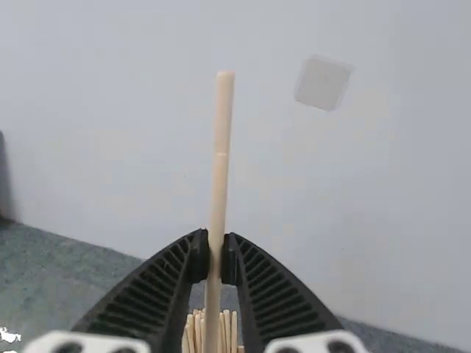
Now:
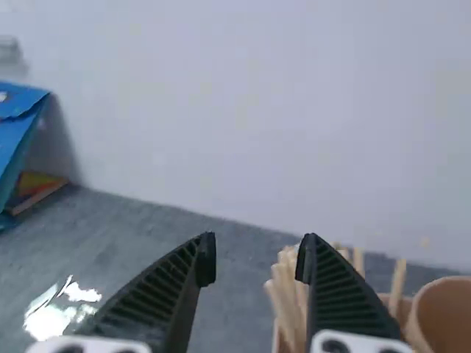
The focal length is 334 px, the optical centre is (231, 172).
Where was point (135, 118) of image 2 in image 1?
[78, 167]
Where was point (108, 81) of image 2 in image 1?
[57, 133]
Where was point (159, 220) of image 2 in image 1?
[89, 262]
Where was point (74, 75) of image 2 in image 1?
[24, 123]
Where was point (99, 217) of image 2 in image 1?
[29, 256]
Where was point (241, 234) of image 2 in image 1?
hidden
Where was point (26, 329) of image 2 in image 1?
out of view
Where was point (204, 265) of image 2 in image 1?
on the gripper
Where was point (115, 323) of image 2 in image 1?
on the gripper
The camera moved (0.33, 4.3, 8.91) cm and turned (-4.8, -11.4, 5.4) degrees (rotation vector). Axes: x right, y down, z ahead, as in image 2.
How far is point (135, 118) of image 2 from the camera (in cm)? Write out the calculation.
Match in image 1: (78, 167)
Lens distortion: small
Corrected for the turn = (78, 167) rotated by (4.8, 11.4, -5.4) degrees = (151, 151)
Disparity in y = 151 - 118 = 33 px
Pixels from centre = 151 - 172 = -21 px
Depth = (focal length × move down - pixels from centre × move ahead) / disparity = (334 × 4.3 - (-21) × 8.91) / 33 = (1436.2 - (-187.11)) / 33 = 1623.31 / 33 = 49.2 cm
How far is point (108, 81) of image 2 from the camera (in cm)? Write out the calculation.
Match in image 1: (57, 133)
Lens distortion: small
Corrected for the turn = (57, 133) rotated by (4.8, 11.4, -5.4) degrees = (129, 121)
Disparity in y = 121 - 81 = 40 px
Pixels from centre = 121 - 172 = -51 px
Depth = (focal length × move down - pixels from centre × move ahead) / disparity = (334 × 4.3 - (-51) × 8.91) / 40 = (1436.2 - (-454.41)) / 40 = 1890.61 / 40 = 47.3 cm
